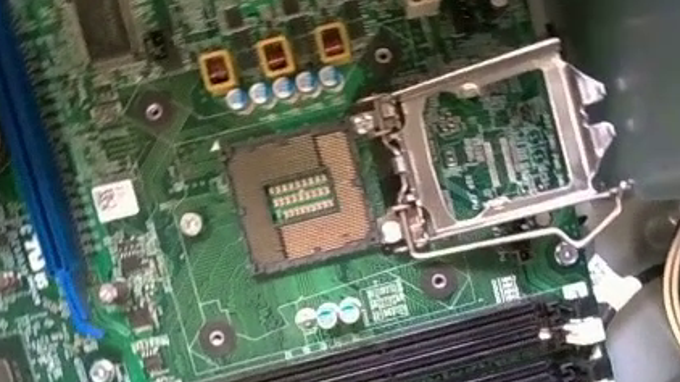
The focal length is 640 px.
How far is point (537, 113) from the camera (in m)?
0.21
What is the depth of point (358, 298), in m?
0.21
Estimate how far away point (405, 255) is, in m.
0.21
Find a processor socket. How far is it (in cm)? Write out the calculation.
Location: (302, 194)
Opposite edges: (285, 138), (317, 261)
Apparent size = sqrt((317 - 285)^2 + (261 - 138)^2) = 127 px
True size ≈ 4.0 cm
Distance from the camera = focal length * true size / apparent size = 640 * 4.0 / 127 = 20.2 cm
